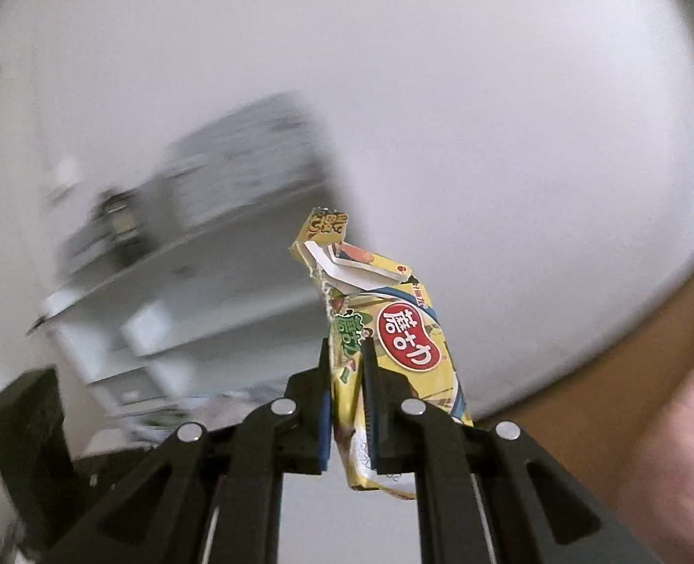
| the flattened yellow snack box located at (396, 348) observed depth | 14.3 cm |
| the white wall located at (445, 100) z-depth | 54.5 cm |
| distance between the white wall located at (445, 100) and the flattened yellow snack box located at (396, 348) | 61.4 cm |
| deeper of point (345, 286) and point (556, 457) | point (556, 457) |
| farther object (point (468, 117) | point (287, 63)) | point (468, 117) |
